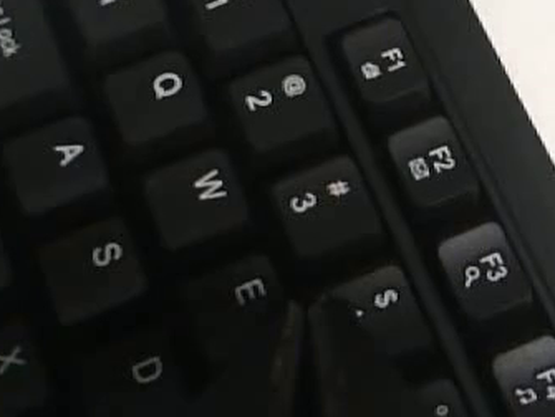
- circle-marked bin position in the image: Circle-marked bin not visible.
